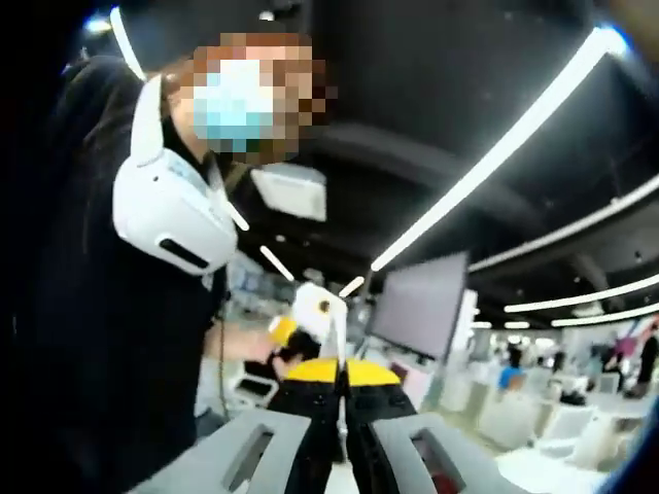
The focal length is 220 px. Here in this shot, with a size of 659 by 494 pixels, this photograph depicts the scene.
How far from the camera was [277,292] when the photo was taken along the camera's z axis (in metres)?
5.910

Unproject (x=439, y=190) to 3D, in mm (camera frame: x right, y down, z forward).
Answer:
(1144, -794, 2337)

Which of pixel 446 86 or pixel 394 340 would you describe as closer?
pixel 394 340

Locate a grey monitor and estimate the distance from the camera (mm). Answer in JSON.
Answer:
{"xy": [420, 304], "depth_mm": 777}

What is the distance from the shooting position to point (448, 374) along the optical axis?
3264mm

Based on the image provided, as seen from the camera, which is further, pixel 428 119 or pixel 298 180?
pixel 298 180

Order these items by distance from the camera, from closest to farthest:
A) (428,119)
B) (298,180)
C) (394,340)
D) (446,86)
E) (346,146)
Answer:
(394,340) → (446,86) → (428,119) → (346,146) → (298,180)

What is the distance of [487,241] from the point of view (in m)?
2.859

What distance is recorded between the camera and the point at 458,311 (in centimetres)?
56.3

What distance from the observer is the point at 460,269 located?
0.619 m

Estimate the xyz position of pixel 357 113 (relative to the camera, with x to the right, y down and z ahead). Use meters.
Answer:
(0.143, -1.374, 1.756)

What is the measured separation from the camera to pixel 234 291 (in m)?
5.633

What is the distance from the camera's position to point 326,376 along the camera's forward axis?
0.093 meters

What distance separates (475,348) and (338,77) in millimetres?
5271

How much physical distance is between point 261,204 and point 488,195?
3732mm

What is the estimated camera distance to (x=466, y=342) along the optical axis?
3900 millimetres

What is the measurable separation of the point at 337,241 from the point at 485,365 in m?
3.550

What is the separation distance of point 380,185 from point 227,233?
102.96 inches
